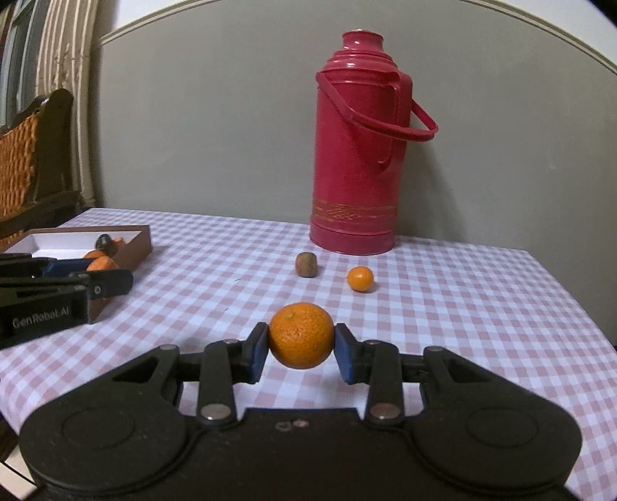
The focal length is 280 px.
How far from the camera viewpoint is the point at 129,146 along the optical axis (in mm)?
651

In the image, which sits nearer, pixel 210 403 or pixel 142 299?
pixel 210 403

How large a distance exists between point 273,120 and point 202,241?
0.288m

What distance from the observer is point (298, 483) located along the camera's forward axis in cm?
3.7

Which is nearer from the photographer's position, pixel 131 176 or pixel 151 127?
pixel 151 127

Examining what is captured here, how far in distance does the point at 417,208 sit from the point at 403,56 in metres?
0.317

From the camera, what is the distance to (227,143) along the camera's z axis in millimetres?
591

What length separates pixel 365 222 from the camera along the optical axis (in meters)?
0.435

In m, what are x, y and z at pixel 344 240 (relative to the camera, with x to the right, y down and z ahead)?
(0.066, -0.031, 0.449)

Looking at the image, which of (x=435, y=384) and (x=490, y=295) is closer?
(x=435, y=384)

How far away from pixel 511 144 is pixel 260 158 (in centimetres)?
54.2

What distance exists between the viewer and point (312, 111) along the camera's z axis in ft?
1.715

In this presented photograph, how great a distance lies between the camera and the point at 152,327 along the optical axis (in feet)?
0.889

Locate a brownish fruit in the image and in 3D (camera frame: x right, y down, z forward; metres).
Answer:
(307, 264), at (0.006, 0.006, 0.376)

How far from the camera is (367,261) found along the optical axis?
1.428ft

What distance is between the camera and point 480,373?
0.069 m

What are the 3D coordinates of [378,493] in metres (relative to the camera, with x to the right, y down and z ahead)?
(0.012, 0.038, 0.034)

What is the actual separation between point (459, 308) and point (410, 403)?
0.182m

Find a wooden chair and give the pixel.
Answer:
(35, 154)
